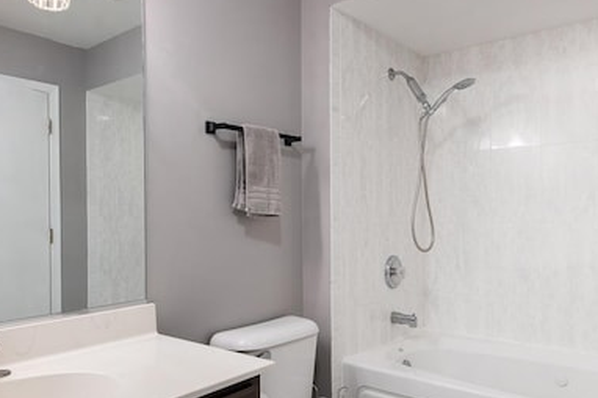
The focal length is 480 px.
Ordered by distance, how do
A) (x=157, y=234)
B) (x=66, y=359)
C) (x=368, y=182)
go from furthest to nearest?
(x=368, y=182), (x=157, y=234), (x=66, y=359)

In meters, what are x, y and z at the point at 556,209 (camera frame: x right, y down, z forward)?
(1.35, 0.05, 2.55)

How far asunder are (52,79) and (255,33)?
3.19 ft

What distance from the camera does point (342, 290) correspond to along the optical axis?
236 cm

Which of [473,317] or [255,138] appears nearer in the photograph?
[255,138]

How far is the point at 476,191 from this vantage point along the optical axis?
281cm

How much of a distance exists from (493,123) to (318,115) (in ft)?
3.55

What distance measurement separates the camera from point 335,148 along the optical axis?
7.72ft

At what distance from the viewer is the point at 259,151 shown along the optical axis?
80.7 inches

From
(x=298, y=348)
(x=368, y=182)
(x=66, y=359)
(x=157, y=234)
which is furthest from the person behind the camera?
(x=368, y=182)

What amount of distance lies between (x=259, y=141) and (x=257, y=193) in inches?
8.7

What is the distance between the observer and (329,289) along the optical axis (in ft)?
7.61

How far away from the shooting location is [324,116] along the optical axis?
7.75 feet

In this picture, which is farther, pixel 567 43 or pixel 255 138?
pixel 567 43

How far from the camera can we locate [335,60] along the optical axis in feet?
7.80

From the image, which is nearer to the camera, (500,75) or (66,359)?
(66,359)

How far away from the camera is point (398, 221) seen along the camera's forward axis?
2761 millimetres

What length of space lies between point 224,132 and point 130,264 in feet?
2.21

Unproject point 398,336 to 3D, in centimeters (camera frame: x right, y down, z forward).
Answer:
(56, 78, 272)

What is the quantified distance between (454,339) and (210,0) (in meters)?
2.19

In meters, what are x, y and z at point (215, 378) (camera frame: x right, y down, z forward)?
(-0.21, 0.46, 1.21)

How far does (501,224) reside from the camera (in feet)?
8.93

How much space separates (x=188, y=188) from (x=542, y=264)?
191 centimetres
